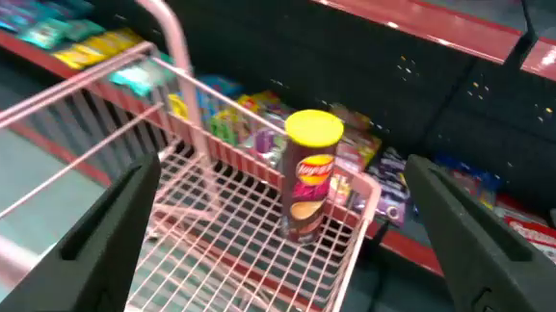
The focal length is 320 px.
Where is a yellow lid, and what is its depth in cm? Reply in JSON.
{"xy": [313, 126], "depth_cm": 38.3}
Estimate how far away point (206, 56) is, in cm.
98.0
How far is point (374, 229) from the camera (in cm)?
68.7
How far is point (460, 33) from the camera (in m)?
0.41
